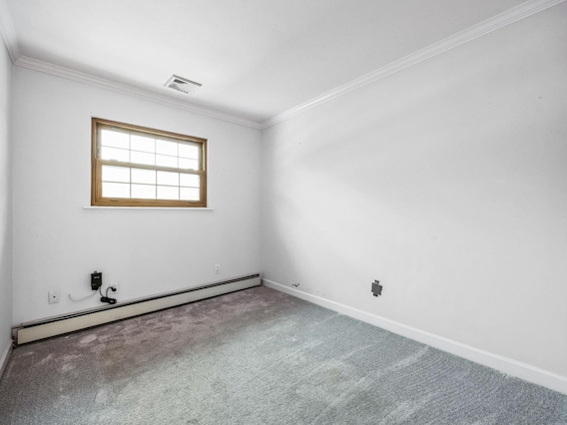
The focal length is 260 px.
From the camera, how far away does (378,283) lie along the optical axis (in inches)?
104

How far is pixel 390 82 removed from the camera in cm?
253

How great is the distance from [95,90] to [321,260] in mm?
3115

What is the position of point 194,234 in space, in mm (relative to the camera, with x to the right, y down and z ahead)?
(-1176, 297, 3505)

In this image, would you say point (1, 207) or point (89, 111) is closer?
point (1, 207)

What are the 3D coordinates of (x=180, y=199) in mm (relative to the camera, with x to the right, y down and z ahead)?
(-1351, -176, 3483)

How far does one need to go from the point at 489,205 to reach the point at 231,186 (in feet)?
9.93

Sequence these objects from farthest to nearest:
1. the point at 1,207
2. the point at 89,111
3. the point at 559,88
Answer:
the point at 89,111, the point at 1,207, the point at 559,88

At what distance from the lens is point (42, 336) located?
8.07 ft

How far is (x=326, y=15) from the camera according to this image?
73.7 inches

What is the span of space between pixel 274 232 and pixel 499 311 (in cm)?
272

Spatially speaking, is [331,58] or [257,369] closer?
[257,369]

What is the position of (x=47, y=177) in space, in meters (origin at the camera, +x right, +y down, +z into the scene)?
(-2.24, -0.34, 2.55)

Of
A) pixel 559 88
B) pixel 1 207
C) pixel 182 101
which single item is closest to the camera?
pixel 559 88

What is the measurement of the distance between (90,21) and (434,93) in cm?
274

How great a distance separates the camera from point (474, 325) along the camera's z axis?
2.02 m

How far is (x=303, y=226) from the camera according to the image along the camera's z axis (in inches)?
137

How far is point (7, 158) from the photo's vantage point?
7.27 ft

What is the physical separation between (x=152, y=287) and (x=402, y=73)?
3.53m

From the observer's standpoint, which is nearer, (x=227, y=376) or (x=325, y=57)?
(x=227, y=376)

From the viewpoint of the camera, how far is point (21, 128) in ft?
7.98

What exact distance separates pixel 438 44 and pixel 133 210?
3.40 meters

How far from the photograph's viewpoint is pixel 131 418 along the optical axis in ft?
4.98
